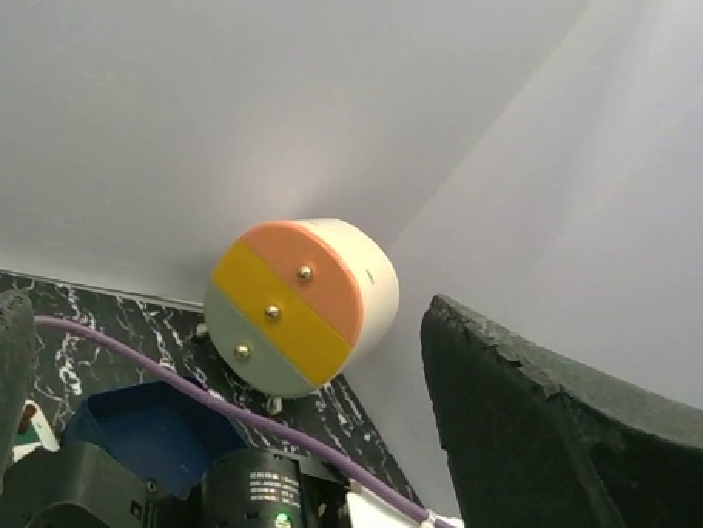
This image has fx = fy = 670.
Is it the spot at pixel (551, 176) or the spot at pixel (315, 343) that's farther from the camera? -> Probably the spot at pixel (551, 176).
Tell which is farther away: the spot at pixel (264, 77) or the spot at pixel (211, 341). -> The spot at pixel (211, 341) is further away.
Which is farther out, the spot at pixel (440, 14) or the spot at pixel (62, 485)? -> The spot at pixel (440, 14) is the more distant one.
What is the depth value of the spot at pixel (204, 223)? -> Maybe 38.8 inches.
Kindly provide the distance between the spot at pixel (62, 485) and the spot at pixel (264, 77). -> approx 27.4 inches
